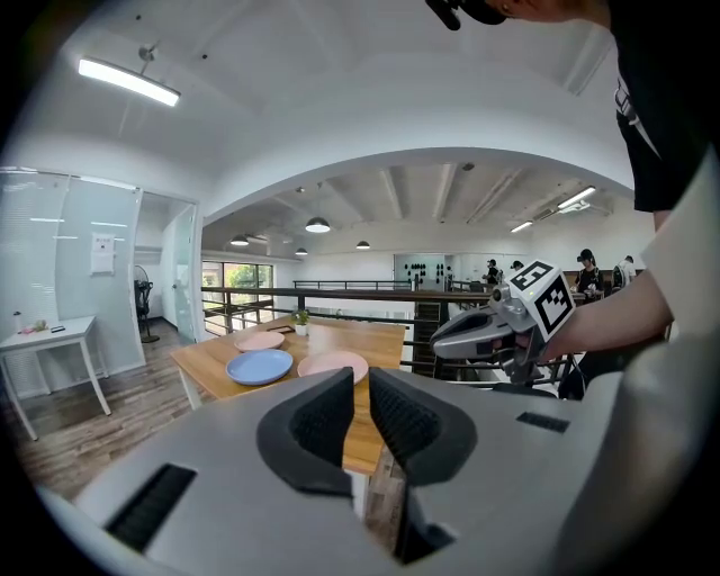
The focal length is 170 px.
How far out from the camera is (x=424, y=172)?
133.78 inches

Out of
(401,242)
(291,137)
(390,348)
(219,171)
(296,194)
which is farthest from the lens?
(401,242)

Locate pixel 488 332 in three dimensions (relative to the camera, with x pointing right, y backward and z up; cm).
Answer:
(15.8, -17.8, -5.6)

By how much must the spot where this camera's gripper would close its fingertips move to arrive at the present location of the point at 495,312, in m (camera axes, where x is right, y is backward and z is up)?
(0.184, -0.095, 0.018)

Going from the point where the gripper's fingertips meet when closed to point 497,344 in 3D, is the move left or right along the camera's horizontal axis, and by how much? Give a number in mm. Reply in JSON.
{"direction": "right", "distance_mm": 162}

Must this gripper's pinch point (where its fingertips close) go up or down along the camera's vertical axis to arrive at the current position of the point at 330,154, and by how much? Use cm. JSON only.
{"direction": "up", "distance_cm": 127.0}

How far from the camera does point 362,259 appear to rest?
260.69 inches

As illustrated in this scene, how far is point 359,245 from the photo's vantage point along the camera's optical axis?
6049mm

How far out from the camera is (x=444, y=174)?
3222 mm

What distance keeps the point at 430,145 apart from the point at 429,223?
5291 millimetres

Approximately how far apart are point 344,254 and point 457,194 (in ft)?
14.893

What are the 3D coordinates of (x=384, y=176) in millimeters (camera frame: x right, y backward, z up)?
(560, -3653, 2689)

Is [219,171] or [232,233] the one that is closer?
[219,171]

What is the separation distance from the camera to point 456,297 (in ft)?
3.577

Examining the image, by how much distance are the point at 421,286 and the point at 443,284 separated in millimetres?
856

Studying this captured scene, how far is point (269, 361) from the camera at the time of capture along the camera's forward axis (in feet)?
1.966

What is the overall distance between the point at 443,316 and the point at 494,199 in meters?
4.433

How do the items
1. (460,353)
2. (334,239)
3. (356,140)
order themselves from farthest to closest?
(334,239) > (356,140) > (460,353)

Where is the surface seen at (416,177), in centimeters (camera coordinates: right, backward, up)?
(136.4, -362.1, 269.8)

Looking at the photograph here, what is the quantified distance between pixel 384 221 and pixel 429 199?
1.945 m

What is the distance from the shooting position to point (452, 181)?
3427 millimetres

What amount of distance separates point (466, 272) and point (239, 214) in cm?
801.8

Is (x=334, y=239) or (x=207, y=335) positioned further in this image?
(x=334, y=239)

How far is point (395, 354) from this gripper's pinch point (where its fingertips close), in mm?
665

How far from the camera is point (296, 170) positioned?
1.433 m

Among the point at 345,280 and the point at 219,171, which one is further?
the point at 345,280

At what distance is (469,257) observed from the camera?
559.6cm
